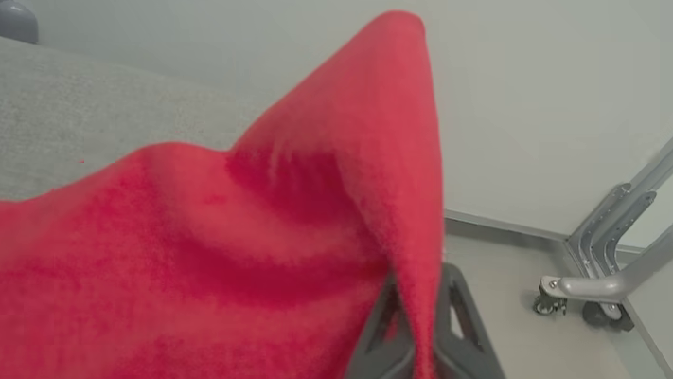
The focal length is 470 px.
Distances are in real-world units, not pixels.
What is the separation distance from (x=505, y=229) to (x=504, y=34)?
0.383m

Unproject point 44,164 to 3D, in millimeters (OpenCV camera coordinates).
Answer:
(-144, -11, 259)

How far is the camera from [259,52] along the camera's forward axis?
0.614 metres

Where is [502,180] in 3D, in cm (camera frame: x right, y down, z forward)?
(27.6, -1.6, 75.8)

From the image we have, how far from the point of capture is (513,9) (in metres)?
0.578

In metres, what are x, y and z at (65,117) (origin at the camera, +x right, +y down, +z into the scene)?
(-0.151, -0.039, 0.295)

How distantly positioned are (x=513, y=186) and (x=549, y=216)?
11.9cm

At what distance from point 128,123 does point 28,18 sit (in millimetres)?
376

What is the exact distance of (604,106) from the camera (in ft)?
2.193

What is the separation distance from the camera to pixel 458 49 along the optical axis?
611 mm

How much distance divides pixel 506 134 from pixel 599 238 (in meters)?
0.339

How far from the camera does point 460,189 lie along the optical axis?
0.770 meters

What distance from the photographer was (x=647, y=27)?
591 millimetres

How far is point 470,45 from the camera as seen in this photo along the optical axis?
0.608m

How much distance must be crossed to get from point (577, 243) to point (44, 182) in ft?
2.874

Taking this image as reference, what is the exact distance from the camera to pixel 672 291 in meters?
0.579

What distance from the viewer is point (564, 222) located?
830 mm

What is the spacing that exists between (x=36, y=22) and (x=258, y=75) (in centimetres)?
24.0
